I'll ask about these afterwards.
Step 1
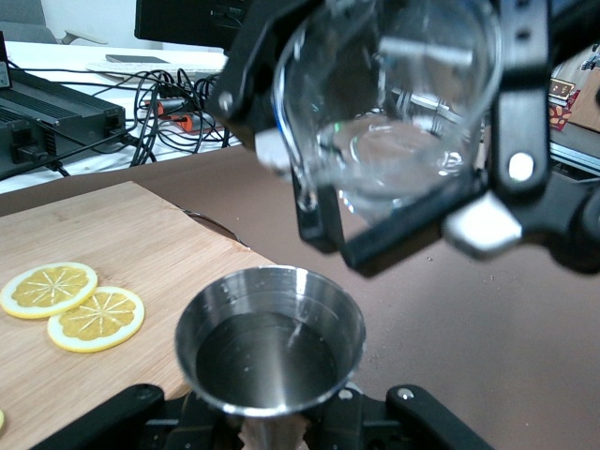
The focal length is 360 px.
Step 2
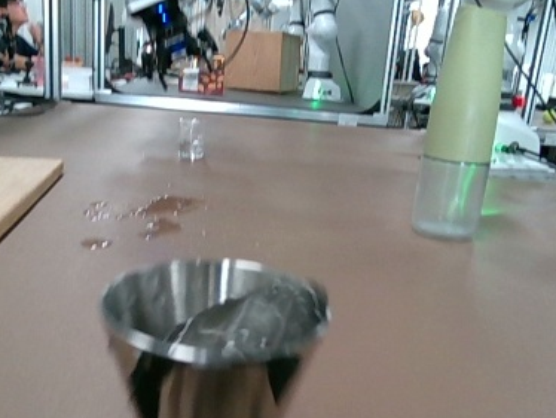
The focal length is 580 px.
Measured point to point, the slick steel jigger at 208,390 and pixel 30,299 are 30.6 cm apart.
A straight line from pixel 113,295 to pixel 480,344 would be 30.9 cm long.
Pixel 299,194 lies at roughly 77.9 cm from the camera.
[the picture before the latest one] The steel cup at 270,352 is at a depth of 11.9 cm.
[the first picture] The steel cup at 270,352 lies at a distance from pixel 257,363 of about 0.5 cm.
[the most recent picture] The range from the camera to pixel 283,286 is 14.2 cm.
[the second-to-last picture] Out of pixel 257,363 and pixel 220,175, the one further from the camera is pixel 220,175.
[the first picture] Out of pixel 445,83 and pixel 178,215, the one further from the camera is pixel 178,215.
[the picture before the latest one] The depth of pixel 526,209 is 10.6 cm.
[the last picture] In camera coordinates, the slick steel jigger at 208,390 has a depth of 11.6 cm.
